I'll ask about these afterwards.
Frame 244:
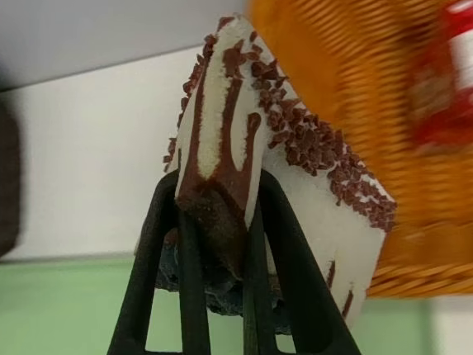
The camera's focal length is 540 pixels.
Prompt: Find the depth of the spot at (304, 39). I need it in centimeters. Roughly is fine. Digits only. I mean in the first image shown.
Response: 34

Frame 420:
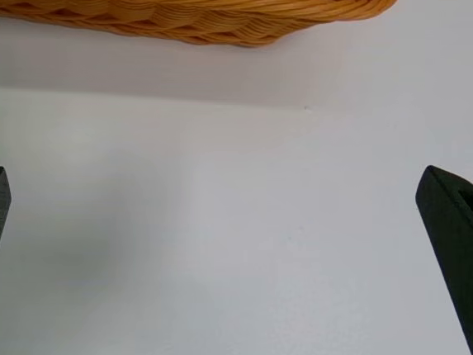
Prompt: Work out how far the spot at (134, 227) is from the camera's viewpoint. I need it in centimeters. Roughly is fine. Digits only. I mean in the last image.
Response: 29

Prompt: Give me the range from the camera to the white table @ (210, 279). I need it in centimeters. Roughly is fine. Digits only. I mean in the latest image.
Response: 29

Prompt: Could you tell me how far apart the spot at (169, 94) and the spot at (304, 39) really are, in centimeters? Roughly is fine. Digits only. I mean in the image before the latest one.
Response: 13

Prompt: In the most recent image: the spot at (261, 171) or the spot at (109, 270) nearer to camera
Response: spot at (109, 270)

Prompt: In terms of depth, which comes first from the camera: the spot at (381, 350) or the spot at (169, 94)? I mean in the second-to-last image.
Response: spot at (381, 350)

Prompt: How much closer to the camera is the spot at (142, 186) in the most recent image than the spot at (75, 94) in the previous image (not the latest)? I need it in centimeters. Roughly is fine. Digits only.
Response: 16

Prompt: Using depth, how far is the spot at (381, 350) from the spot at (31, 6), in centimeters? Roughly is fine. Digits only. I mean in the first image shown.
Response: 33

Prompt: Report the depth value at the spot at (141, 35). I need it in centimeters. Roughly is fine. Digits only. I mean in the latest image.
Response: 33

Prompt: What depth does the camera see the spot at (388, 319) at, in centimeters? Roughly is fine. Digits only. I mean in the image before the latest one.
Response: 34

